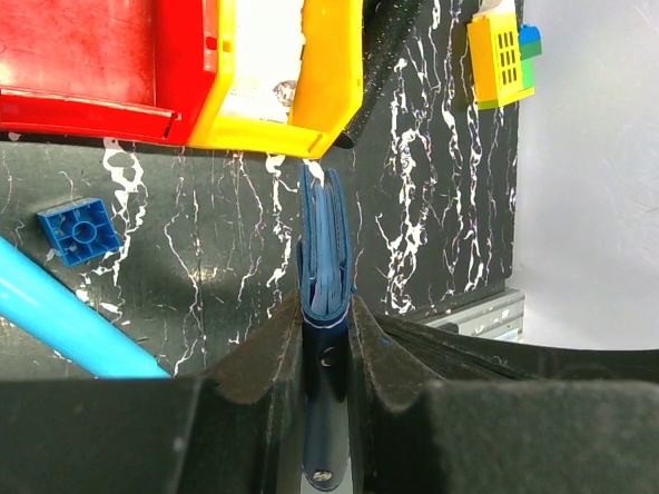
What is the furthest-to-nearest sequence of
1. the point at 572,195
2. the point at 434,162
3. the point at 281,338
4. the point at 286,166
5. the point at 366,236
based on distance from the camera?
1. the point at 572,195
2. the point at 434,162
3. the point at 366,236
4. the point at 286,166
5. the point at 281,338

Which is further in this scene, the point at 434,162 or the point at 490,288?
the point at 490,288

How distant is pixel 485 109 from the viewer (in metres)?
0.592

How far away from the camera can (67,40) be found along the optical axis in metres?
0.274

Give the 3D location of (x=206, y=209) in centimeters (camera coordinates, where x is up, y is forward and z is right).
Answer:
(3.0, 35.2, -9.9)

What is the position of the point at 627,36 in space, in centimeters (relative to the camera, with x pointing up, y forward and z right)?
(27.2, 55.7, 38.5)

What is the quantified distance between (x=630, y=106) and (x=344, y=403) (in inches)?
24.61

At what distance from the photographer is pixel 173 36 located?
285 mm

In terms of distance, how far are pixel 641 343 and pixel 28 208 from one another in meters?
0.710

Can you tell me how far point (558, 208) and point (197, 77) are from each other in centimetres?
56.6

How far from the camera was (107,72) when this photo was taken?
0.955ft

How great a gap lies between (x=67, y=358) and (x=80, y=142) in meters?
0.148

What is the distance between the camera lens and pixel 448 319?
23.23 inches

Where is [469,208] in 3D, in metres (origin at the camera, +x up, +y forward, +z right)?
(0.052, 0.593, 0.191)

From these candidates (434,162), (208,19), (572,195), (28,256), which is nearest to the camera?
(208,19)

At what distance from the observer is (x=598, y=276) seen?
2.015ft

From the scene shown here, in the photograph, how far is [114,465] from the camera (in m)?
0.030

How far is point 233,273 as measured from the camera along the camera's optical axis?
1.224 ft

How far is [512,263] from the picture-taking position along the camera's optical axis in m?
0.700

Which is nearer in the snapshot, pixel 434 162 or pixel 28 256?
pixel 28 256

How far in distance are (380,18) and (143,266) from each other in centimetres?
31.4

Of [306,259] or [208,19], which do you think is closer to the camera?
[306,259]

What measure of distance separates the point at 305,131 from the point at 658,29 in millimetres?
497
